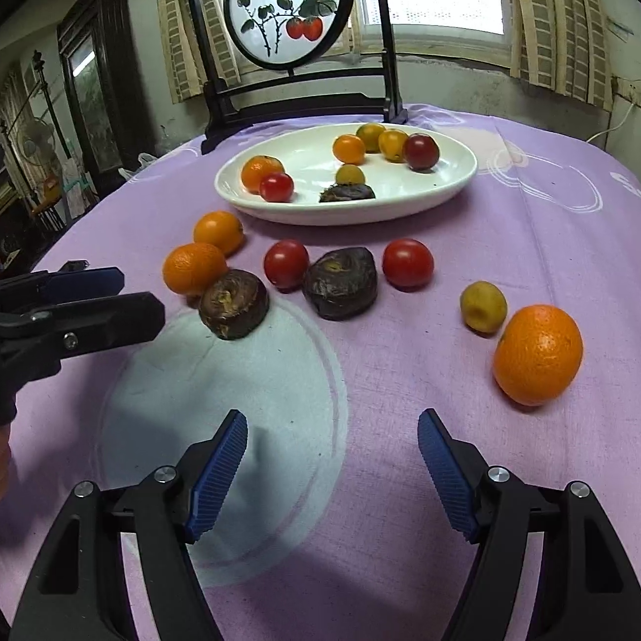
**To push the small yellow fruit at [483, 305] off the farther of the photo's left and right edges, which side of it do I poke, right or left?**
Right.

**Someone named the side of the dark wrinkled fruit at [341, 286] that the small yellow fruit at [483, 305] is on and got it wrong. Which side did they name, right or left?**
Left.

